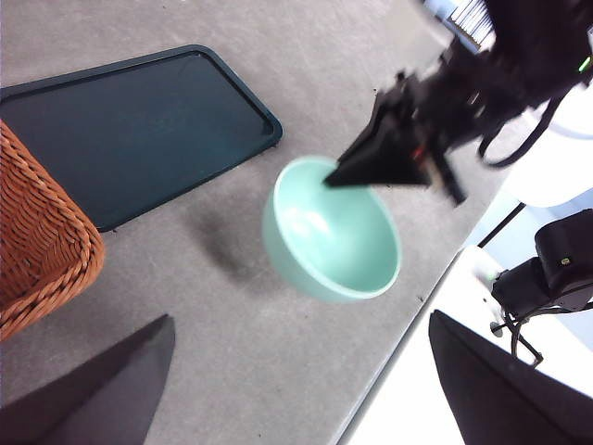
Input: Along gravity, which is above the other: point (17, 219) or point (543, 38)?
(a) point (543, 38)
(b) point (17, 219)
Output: a
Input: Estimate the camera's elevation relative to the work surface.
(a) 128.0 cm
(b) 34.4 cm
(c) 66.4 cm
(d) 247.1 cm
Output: b
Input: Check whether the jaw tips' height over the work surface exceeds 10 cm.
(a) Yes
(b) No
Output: a
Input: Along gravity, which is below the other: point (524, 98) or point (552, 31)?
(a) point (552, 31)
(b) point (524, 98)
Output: b
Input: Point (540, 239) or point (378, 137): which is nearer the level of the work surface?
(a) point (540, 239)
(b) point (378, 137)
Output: a
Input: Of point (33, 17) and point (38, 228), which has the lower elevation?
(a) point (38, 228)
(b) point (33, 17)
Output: b
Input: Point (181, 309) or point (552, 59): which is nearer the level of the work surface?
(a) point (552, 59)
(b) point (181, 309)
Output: b
